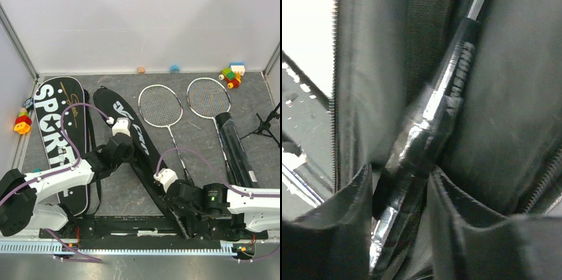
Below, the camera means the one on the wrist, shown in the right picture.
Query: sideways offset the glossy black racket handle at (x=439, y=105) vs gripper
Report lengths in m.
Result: Just about 0.018 m right.
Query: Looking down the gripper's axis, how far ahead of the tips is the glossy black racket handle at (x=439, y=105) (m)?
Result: Around 0.010 m to go.
